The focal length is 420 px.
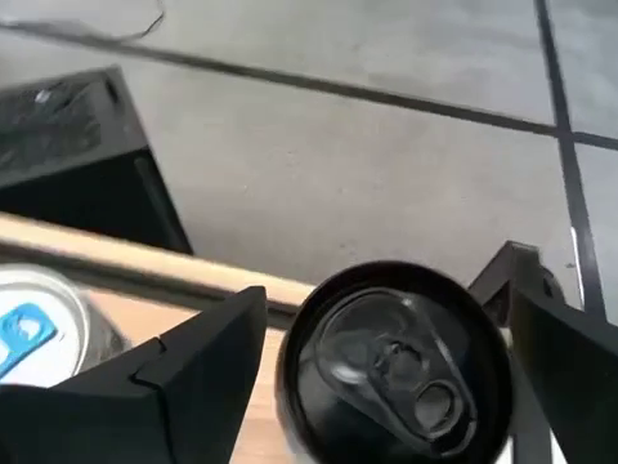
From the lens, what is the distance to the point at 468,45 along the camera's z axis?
6.014 feet

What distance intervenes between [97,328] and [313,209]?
1.219m

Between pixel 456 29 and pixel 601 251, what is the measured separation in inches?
49.45

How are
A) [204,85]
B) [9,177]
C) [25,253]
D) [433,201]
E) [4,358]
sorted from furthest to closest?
[204,85] → [433,201] → [9,177] → [25,253] → [4,358]

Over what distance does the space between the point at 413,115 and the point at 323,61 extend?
48.0cm

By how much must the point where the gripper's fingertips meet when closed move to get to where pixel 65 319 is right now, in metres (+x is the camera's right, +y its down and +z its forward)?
(-0.089, 0.005, 0.013)

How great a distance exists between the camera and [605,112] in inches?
62.40

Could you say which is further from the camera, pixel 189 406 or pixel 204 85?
pixel 204 85

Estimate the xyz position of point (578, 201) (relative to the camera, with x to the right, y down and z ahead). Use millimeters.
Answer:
(938, -106, 1350)

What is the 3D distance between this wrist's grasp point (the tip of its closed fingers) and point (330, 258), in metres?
1.131

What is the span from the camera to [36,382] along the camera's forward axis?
0.367ft

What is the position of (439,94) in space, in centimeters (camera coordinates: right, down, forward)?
(53.3, -55.7, 164.4)

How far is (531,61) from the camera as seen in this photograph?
69.81 inches

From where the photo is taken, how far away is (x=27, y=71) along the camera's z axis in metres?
1.725

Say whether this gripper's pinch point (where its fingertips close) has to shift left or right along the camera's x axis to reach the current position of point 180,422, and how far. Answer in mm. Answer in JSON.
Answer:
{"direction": "left", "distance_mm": 42}

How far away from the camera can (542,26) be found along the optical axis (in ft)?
6.350

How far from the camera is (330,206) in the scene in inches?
52.61

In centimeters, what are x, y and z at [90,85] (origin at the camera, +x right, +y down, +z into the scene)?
(-35.4, -24.0, 72.2)

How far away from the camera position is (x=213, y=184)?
139.7 cm

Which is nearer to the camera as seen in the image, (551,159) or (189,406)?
(189,406)

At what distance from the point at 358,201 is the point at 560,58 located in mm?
1292

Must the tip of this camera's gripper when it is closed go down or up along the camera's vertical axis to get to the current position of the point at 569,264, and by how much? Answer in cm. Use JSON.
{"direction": "down", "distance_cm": 8.3}

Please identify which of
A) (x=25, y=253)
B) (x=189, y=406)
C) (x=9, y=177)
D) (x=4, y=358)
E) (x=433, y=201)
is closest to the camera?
(x=189, y=406)

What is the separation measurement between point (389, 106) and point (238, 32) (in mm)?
786

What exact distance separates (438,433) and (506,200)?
4.655ft

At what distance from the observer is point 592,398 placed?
69 mm
